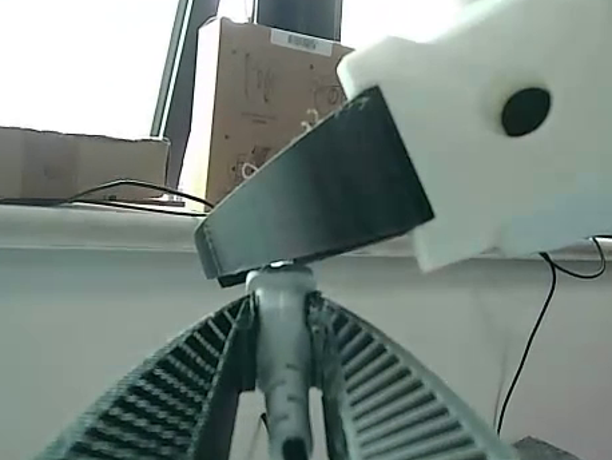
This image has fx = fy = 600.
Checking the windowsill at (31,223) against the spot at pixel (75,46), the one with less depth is the windowsill at (31,223).
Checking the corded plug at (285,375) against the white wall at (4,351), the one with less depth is the corded plug.
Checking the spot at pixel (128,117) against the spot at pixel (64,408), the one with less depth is the spot at pixel (64,408).
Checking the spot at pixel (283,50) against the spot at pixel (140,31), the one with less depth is the spot at pixel (283,50).
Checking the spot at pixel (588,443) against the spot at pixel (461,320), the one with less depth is the spot at pixel (461,320).
